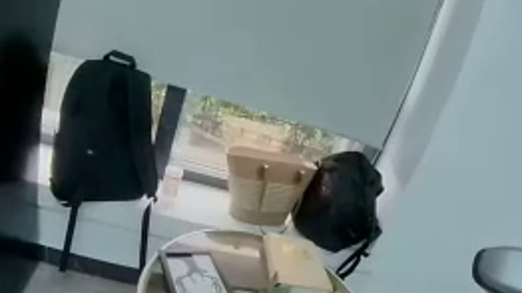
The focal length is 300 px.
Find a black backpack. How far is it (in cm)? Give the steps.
Position in the image: (102, 152)
Edges: (53, 163), (154, 156)
Span in the image = √((154 - 53)² + (163 - 156)²) = 101 px
Physical span ≈ 34.6 cm
Depth = focal length · physical span / span in the image = 300 · 34.6 / 101 = 102.8 cm
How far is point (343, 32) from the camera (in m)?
1.117
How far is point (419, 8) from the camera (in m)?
1.110
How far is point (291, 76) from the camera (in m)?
1.161
